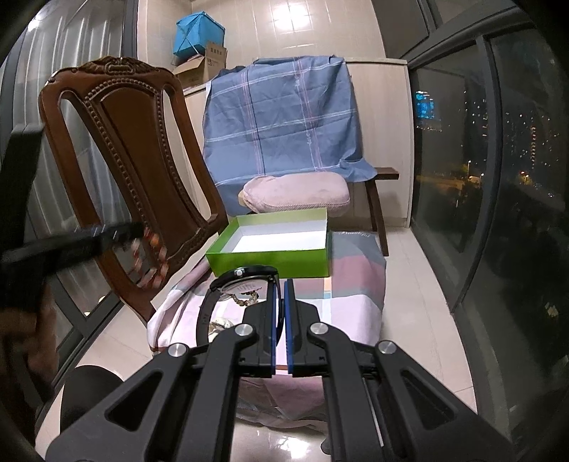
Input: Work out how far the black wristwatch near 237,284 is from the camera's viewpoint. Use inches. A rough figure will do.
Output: 5 inches
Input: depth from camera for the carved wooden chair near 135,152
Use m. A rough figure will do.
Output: 0.37 meters
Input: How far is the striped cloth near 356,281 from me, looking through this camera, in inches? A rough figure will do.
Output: 16 inches
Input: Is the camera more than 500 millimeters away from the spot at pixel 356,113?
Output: yes
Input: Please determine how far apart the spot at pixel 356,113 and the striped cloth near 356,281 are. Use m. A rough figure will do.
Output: 1.04 meters
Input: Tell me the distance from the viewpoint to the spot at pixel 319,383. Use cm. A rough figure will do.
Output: 25 centimeters
